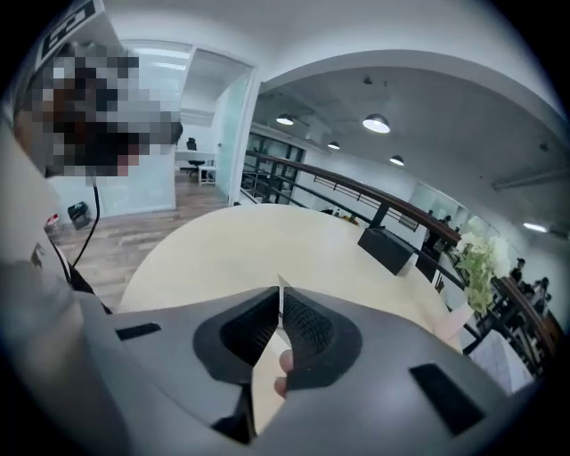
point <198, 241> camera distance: 31.3 cm
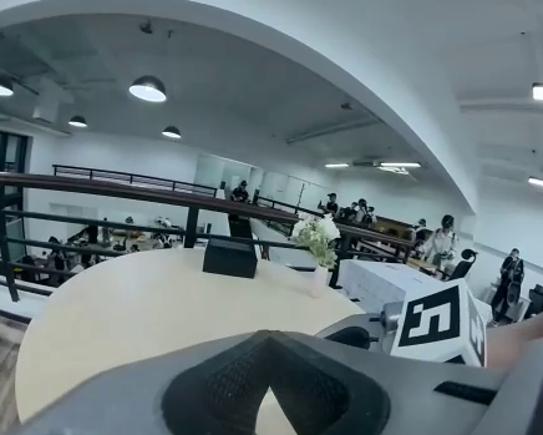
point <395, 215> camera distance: 490.0 cm
